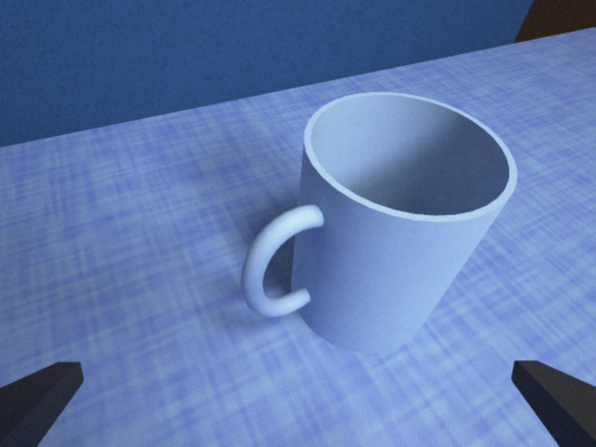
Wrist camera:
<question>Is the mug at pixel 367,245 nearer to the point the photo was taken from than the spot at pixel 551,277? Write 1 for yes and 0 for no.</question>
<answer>1</answer>
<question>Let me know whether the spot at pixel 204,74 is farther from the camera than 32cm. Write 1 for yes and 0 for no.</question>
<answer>1</answer>
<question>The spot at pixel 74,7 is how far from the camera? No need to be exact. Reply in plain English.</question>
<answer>That's 48cm.</answer>
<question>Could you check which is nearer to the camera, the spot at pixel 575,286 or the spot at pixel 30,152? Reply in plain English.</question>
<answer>The spot at pixel 575,286 is nearer the lens.</answer>
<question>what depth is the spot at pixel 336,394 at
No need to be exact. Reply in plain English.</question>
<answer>20cm from the camera.</answer>
